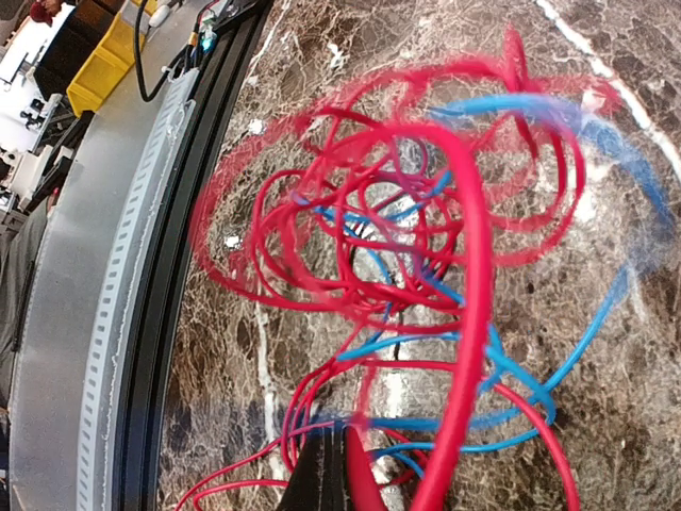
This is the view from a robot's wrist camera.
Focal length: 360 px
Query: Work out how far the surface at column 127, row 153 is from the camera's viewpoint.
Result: 13.1 inches
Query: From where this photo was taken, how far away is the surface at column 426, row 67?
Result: 5.8 inches
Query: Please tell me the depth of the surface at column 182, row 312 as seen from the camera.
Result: 7.4 inches
